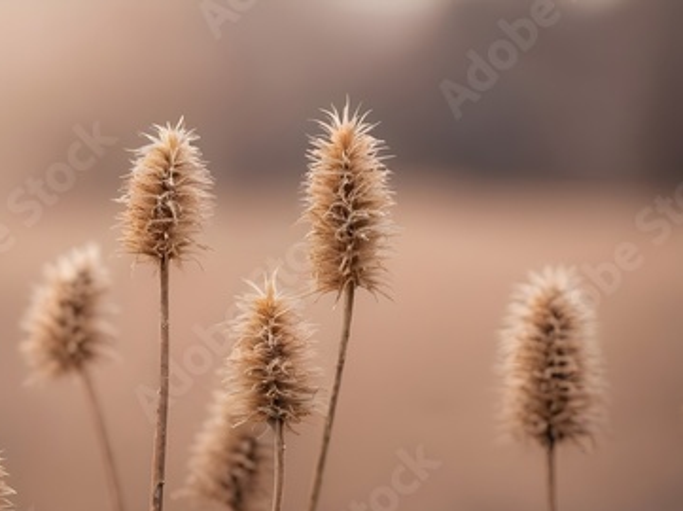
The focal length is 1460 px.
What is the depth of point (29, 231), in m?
0.59
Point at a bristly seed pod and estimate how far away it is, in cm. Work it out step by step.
Pixel: (347, 205)
Edge pixels: (343, 290), (347, 101)
Size in the image = sqrt((347 - 343)^2 + (290 - 101)^2) = 189 px
Physical size: about 6.0 cm
Distance from the camera = focal length * physical size / size in the image = 1460 * 6.0 / 189 = 46.3 cm
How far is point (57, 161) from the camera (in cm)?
60.1
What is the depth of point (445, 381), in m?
0.65
